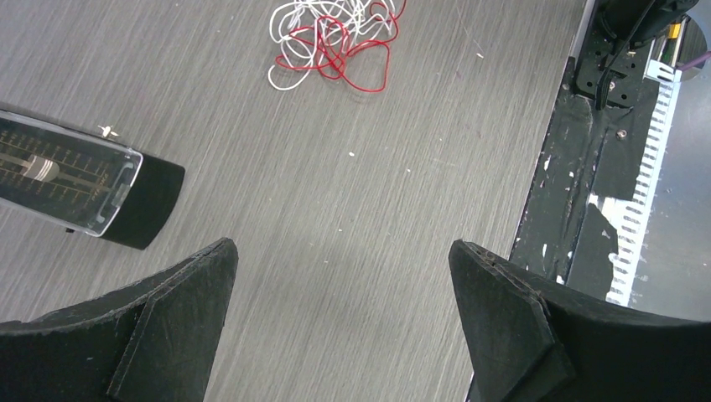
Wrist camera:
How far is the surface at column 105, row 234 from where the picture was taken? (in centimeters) It's 30.1 centimeters away.
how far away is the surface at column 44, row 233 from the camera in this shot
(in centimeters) I'd estimate 35.8 centimeters.
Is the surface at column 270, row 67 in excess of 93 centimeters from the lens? no
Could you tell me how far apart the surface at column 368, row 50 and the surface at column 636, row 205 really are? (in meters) Close to 0.335 meters.
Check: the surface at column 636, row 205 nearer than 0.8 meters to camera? yes
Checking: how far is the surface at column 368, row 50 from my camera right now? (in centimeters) Depth: 40.3 centimeters.
